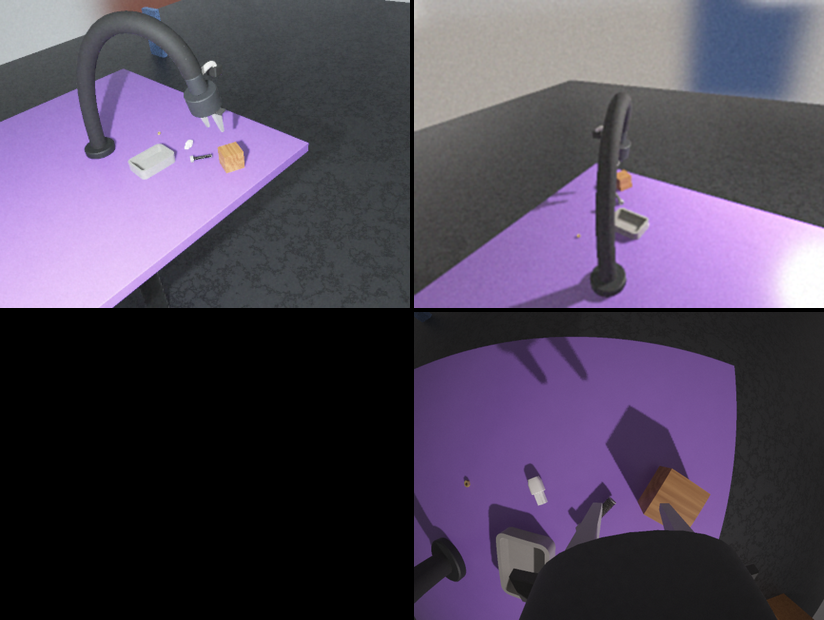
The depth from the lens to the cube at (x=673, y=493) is 17 cm.
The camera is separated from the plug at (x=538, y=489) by 21 cm.
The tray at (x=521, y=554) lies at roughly 22 cm from the camera.
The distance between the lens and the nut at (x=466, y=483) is 22 cm.
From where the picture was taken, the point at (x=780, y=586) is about 123 cm away.
